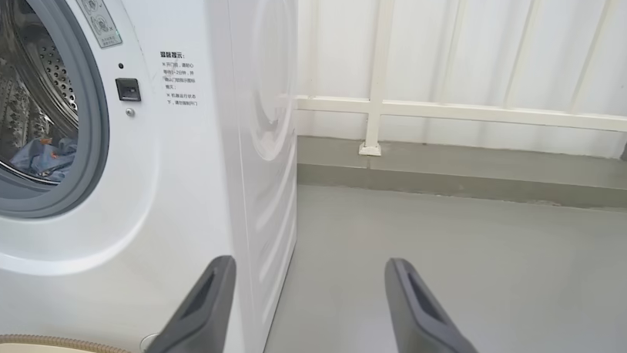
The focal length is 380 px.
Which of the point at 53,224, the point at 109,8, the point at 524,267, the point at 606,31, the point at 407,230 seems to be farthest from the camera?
the point at 606,31

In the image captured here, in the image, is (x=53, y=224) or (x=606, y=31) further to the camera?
(x=606, y=31)

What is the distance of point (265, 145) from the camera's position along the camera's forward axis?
49.6cm

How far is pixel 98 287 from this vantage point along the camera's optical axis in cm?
45.5

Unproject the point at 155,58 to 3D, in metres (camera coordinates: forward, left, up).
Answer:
(0.322, 0.134, 0.099)

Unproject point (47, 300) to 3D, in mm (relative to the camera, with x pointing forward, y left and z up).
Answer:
(480, 362, -169)

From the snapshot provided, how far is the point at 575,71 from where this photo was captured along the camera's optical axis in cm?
104.6

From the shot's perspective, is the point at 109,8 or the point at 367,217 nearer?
the point at 109,8

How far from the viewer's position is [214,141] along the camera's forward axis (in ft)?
1.146

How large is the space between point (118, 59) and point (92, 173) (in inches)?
5.26

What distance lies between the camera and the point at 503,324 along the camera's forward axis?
643mm

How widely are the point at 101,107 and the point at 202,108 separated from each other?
11.6cm

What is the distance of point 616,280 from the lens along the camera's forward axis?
2.453 ft

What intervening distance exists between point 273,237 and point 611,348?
58.0cm

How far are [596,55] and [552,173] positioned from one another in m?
0.325

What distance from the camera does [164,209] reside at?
1.274 ft

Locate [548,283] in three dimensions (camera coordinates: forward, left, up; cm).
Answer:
(74.0, -46.2, -21.1)

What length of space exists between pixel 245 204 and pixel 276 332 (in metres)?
0.303

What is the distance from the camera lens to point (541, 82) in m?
1.068

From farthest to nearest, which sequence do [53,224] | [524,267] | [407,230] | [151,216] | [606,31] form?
[606,31]
[407,230]
[524,267]
[53,224]
[151,216]

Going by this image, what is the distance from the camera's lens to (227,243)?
1.307 feet

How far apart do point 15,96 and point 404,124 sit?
39.09 inches

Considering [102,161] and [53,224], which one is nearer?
[102,161]
